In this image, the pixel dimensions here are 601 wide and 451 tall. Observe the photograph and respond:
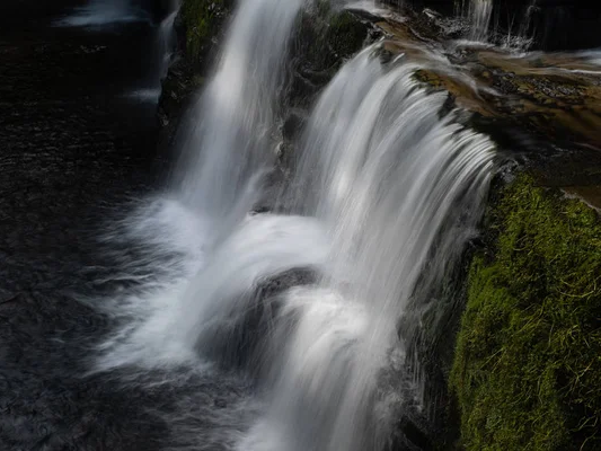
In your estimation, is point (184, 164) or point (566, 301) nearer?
point (566, 301)

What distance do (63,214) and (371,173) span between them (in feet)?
18.4

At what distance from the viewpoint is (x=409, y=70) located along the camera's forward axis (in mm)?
7010

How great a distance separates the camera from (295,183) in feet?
28.6

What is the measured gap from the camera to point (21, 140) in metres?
12.9

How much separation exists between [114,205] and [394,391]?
674cm

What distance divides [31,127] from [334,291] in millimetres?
8932

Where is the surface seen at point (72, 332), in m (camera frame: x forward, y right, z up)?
(8.02, -2.57, -1.20)

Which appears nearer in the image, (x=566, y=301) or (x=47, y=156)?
(x=566, y=301)

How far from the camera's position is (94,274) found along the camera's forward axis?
9127 millimetres

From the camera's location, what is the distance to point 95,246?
9790 mm

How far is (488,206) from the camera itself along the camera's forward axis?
4.95m

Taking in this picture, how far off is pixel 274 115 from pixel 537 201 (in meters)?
5.93

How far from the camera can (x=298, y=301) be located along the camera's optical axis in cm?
679

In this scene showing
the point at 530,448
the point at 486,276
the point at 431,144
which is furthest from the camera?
the point at 431,144

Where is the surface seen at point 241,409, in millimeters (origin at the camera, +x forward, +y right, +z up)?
(6757, -557, -1753)

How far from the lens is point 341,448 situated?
579 centimetres

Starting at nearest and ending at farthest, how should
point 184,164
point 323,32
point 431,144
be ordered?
point 431,144, point 323,32, point 184,164

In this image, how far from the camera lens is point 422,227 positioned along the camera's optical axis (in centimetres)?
567

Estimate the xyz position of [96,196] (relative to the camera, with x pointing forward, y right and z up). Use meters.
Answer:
(11.15, -3.20, 0.45)

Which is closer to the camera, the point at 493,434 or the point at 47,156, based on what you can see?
the point at 493,434

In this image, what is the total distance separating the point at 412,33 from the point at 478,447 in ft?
17.1

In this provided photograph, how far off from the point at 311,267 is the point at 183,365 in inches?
67.6
